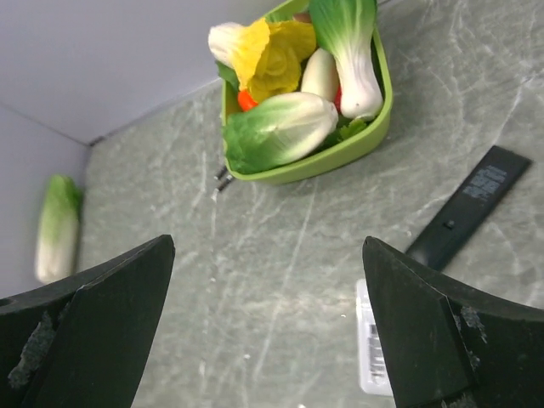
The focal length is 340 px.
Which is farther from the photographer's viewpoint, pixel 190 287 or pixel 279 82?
pixel 190 287

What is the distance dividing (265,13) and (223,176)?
1.066 feet

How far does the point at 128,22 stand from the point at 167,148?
268mm

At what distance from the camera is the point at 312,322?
1.512 feet

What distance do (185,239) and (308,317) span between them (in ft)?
0.984

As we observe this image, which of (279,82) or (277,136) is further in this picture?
(279,82)

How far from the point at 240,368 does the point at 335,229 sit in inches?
9.81

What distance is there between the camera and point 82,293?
83mm

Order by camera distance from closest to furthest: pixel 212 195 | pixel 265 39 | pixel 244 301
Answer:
pixel 265 39, pixel 244 301, pixel 212 195

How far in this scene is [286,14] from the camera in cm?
61.8

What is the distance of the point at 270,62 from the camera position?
1.715ft

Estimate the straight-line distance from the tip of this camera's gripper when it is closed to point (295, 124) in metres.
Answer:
0.307

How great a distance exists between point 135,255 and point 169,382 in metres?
0.530

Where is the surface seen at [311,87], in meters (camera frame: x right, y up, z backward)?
(0.050, 0.173, -0.505)

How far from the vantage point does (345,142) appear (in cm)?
44.2

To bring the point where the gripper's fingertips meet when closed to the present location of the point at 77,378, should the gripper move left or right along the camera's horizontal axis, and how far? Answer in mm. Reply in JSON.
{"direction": "left", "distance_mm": 43}

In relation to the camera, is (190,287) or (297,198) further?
(190,287)

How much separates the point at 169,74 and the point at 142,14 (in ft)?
0.512

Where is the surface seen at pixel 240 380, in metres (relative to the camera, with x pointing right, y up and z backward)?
(-0.056, -0.260, -0.484)

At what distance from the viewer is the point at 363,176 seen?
50.2cm

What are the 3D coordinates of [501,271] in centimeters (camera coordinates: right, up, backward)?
(25.0, -7.8, -37.1)

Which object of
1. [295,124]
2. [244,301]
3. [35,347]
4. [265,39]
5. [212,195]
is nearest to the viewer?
[35,347]

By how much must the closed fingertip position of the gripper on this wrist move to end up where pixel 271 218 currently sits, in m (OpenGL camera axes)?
(-0.006, -0.010, -0.411)

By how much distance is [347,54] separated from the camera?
45.0 cm

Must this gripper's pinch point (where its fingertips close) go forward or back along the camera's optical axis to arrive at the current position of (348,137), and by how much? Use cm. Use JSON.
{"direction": "forward", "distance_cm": 30.5}

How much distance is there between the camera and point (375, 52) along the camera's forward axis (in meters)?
0.472

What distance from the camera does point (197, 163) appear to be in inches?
28.13
